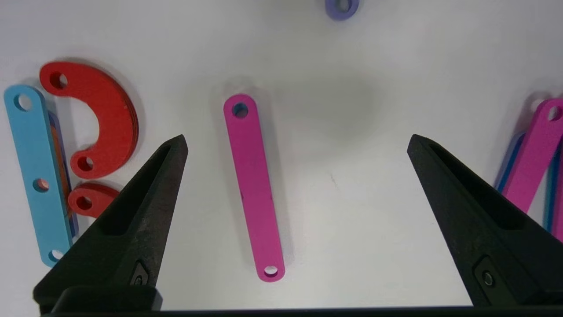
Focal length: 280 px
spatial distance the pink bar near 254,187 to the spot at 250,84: 6cm.
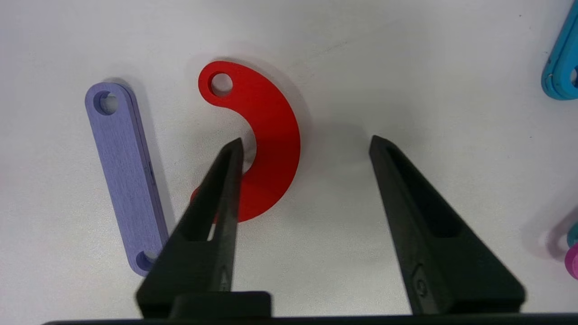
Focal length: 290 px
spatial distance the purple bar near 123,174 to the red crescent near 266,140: 6cm.
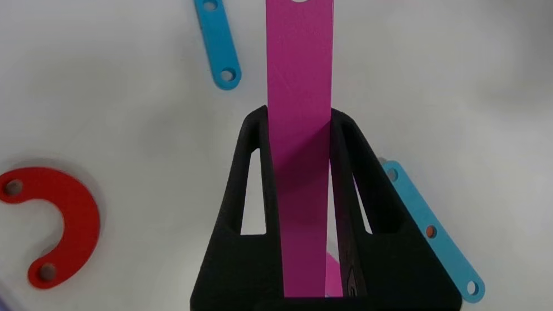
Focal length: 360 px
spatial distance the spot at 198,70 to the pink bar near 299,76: 15cm.
